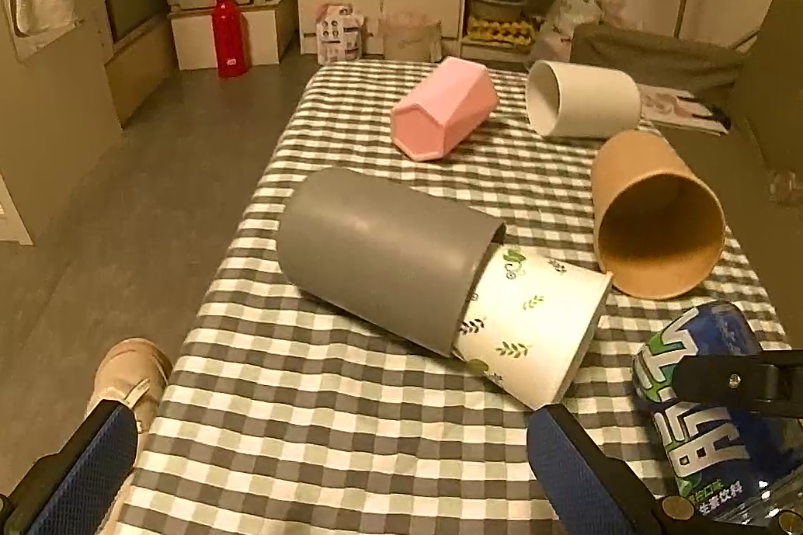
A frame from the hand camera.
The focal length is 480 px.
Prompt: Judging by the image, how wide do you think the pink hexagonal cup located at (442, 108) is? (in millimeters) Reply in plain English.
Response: The pink hexagonal cup located at (442, 108) is roughly 57 millimeters across.

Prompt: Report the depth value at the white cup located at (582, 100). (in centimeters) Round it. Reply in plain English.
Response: Looking through the camera, the white cup located at (582, 100) is about 36 centimeters away.

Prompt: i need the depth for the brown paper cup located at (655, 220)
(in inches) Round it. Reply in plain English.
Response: The brown paper cup located at (655, 220) has a depth from the camera of 11 inches.

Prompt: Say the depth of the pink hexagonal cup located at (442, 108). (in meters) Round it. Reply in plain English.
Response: The pink hexagonal cup located at (442, 108) has a depth from the camera of 0.34 meters.

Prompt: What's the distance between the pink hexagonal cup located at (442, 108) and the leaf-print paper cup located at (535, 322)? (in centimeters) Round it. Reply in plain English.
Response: The estimated distance from the leaf-print paper cup located at (535, 322) to the pink hexagonal cup located at (442, 108) is 22 centimeters.

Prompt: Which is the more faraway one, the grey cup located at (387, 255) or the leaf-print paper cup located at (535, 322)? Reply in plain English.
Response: Depth comparison of the grey cup located at (387, 255) and the leaf-print paper cup located at (535, 322): the farther is the grey cup.

